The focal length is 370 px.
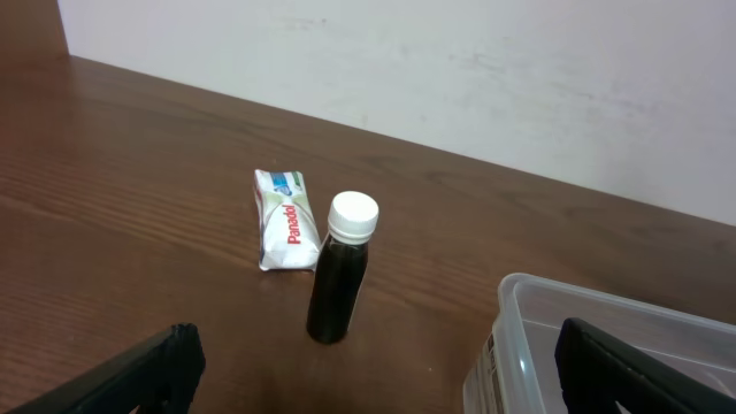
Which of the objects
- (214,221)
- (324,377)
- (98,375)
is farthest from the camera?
(214,221)

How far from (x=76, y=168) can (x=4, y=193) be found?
0.061 meters

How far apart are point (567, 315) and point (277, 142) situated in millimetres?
407

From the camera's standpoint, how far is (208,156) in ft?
1.456

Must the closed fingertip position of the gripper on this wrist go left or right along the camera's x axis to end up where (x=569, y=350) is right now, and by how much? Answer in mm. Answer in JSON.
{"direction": "right", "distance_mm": 49}

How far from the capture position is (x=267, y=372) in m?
0.246

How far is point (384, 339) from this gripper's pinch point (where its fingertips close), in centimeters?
20.3

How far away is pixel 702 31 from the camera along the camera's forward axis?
1.539ft

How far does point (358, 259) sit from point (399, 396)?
102 millimetres

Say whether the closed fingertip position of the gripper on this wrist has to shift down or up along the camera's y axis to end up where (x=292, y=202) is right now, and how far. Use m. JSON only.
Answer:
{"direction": "up", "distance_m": 0.038}

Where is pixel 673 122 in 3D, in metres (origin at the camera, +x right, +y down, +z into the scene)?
(0.435, -0.123, 0.532)

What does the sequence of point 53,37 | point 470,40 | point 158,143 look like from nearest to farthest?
point 158,143 < point 470,40 < point 53,37

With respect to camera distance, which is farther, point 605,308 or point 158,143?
point 158,143

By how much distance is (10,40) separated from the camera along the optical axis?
51.1 cm

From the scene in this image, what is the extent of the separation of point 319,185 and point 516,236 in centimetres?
24.4

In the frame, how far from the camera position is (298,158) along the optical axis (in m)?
0.488

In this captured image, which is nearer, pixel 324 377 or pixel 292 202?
pixel 324 377

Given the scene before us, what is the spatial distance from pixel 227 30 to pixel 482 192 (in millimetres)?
439

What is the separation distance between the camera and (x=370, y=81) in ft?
1.829

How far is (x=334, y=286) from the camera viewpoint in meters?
0.242

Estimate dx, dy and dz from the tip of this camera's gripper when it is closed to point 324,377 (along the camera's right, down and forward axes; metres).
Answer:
(-0.031, 0.081, 0.157)

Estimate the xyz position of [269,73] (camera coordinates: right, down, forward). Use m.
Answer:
(-0.156, -0.207, 0.571)

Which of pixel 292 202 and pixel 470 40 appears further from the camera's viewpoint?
pixel 470 40

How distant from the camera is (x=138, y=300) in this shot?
0.268 meters

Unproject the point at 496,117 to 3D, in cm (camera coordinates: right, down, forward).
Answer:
(18.8, -13.6, 56.3)

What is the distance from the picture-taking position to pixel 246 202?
1.271 feet

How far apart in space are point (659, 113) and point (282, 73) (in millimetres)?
554
